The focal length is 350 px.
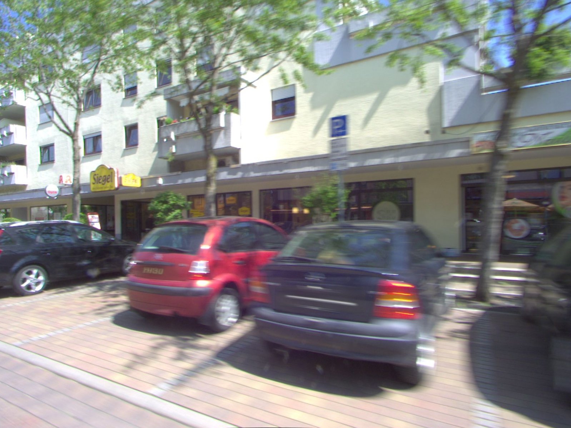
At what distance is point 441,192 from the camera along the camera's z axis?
11424mm

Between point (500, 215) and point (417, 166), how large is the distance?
17.3ft

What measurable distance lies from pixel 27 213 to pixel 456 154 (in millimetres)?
29839

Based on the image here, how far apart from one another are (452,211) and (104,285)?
33.4ft

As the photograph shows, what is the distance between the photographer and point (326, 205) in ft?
30.4

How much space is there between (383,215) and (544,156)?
465cm

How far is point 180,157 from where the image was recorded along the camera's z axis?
15.7m

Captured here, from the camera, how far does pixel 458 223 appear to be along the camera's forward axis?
441 inches

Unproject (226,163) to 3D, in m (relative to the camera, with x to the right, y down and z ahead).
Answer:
(-2.47, -2.05, 14.67)

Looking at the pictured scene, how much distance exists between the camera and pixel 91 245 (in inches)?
329

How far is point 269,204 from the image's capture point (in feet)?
66.6

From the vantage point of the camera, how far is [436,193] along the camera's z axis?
11.5m

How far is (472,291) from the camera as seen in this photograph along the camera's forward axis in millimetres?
7024

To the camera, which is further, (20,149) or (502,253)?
(20,149)

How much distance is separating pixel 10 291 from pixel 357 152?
1088 centimetres

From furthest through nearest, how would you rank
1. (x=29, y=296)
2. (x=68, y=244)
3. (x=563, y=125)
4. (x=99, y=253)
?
(x=563, y=125) → (x=99, y=253) → (x=68, y=244) → (x=29, y=296)

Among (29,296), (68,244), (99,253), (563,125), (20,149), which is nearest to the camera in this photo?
(29,296)

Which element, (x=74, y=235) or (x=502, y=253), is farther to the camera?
(x=502, y=253)

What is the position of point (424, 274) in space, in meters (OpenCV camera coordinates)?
(1.35, 0.57, 3.48)

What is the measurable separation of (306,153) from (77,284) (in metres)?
8.92

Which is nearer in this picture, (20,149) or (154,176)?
(154,176)

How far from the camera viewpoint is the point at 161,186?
1475 cm

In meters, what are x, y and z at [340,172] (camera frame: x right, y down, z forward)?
(1.15, -0.84, 7.42)
